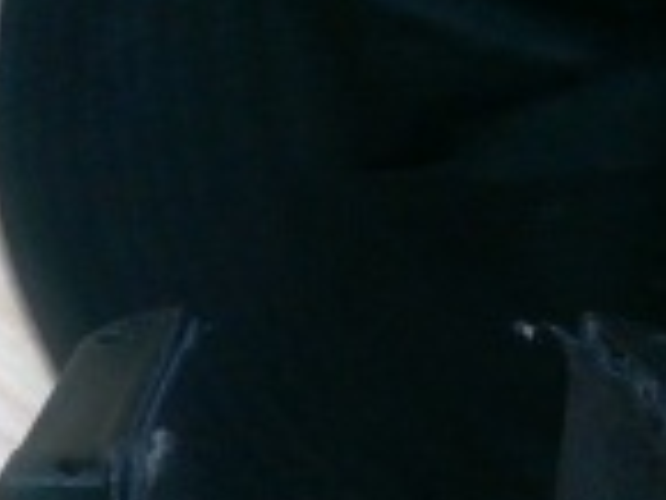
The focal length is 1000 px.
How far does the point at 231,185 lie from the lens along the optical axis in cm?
23.3

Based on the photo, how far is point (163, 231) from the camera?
231mm

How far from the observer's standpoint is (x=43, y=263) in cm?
22.9

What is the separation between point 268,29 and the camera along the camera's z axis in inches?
9.45

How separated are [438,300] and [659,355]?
0.438 ft

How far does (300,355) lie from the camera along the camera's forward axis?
0.743 ft

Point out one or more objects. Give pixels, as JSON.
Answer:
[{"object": "black hat", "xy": [457, 144]}]

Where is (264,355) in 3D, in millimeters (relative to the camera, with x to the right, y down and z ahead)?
(-16, 24, 226)

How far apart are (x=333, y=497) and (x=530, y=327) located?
0.059 m

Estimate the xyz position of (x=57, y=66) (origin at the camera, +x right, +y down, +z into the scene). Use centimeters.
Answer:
(-6.6, -4.4, 24.1)

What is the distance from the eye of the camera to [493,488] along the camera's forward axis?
0.734 ft

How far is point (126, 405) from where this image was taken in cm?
8.4

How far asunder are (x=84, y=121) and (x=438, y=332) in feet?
0.316

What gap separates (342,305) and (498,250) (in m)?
0.037

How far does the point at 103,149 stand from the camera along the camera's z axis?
235 millimetres
